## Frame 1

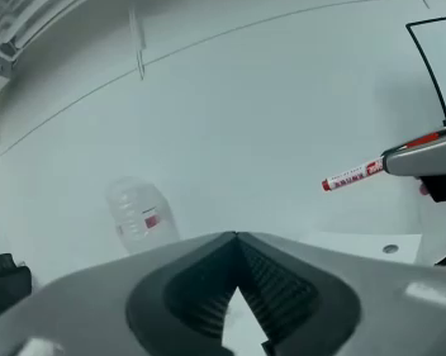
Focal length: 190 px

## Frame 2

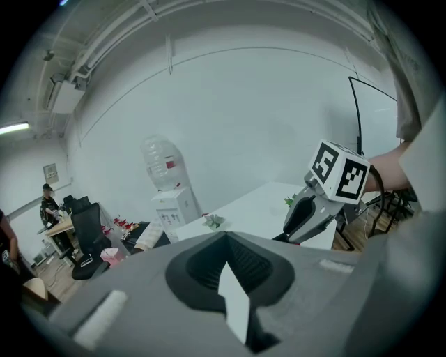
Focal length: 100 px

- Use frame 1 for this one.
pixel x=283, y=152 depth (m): 1.073
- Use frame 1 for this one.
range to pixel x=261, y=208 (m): 1.146
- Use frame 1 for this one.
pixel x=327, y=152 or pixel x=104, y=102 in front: pixel x=327, y=152
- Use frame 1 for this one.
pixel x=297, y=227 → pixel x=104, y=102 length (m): 1.613
